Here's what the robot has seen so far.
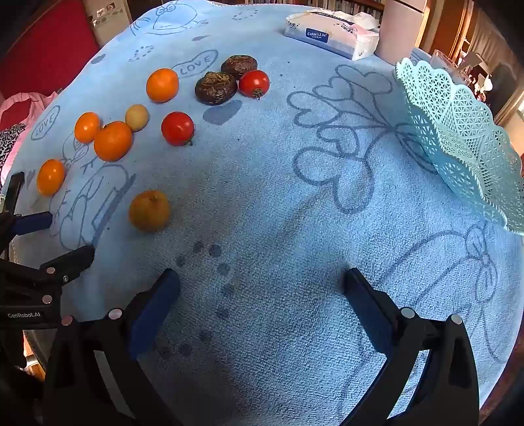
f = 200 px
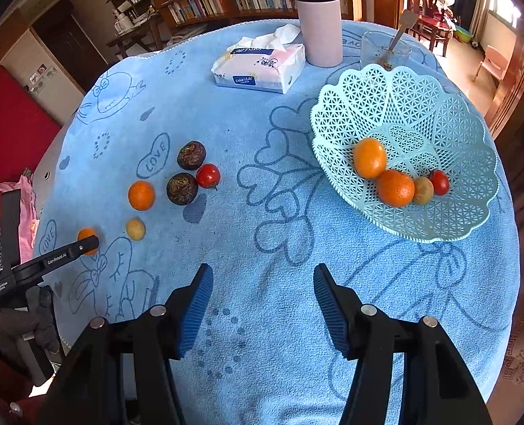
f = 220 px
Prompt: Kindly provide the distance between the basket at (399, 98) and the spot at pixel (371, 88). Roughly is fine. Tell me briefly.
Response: I'd say 4 centimeters.

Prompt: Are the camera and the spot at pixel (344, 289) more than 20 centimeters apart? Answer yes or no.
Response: No

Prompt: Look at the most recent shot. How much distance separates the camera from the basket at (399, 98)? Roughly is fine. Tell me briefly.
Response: About 21 centimeters.

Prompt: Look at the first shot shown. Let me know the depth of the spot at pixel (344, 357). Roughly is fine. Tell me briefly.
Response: I'd estimate 9 centimeters.

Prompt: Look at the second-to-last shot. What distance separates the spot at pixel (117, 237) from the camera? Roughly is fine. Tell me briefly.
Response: The depth is 12 centimeters.

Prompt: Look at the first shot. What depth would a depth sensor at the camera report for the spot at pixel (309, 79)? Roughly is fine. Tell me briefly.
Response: 17 centimeters.

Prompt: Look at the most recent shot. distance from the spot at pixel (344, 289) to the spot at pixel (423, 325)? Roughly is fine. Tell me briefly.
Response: That's roughly 4 centimeters.

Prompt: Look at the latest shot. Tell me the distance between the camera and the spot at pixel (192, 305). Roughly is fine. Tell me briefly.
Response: The spot at pixel (192, 305) sits about 8 centimeters away.

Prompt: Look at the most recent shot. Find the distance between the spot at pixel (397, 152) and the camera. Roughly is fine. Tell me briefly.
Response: Estimated at 21 centimeters.

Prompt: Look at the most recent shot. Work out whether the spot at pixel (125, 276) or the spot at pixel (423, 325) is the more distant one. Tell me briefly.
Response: The spot at pixel (125, 276) is more distant.

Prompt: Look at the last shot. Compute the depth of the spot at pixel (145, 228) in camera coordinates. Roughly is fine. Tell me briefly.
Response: Roughly 26 centimeters.

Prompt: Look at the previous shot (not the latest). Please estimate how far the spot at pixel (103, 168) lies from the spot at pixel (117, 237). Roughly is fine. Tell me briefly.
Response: 8 centimeters or so.

